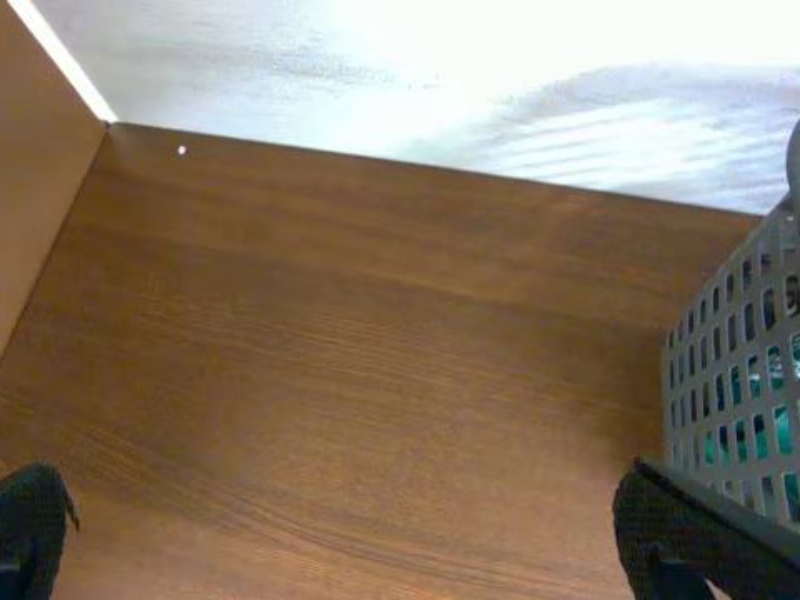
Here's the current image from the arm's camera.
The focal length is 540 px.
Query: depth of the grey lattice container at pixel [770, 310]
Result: Approx. 32.5 cm
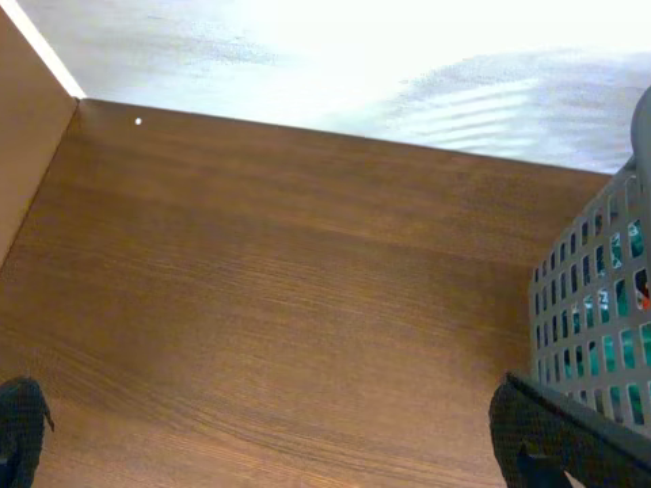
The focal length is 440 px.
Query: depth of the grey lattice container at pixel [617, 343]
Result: Approx. 29.1 cm
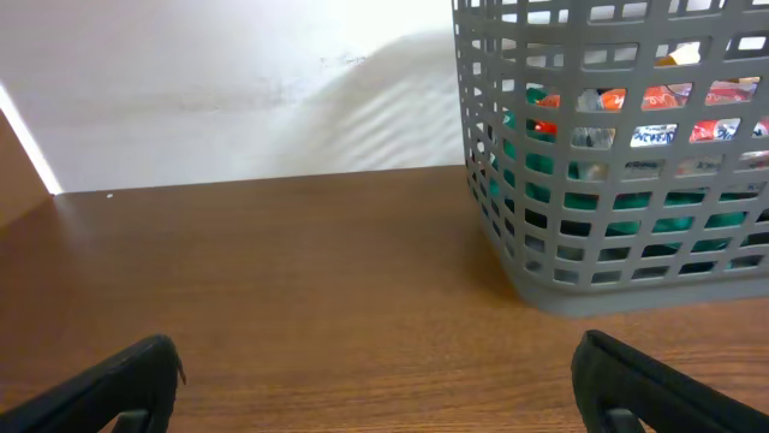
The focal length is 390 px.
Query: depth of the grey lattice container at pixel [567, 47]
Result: Approx. 20.4 cm
